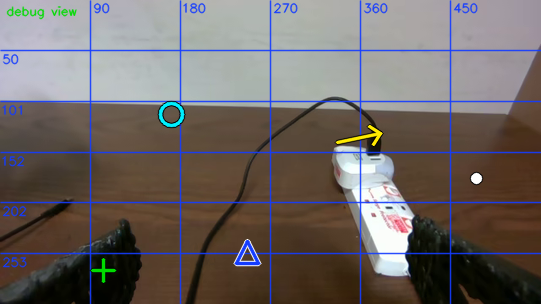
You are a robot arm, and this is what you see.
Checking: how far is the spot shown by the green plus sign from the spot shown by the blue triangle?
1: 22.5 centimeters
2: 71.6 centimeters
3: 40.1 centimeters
1
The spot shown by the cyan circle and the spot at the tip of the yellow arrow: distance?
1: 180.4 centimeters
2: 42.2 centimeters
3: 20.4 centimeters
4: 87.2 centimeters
2
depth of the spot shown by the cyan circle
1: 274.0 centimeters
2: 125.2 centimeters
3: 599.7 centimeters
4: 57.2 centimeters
4
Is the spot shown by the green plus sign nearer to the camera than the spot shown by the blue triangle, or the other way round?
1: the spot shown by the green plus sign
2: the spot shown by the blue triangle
1
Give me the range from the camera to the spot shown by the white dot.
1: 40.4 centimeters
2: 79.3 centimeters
1
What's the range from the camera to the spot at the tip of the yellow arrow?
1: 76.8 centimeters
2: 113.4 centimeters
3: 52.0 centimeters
3
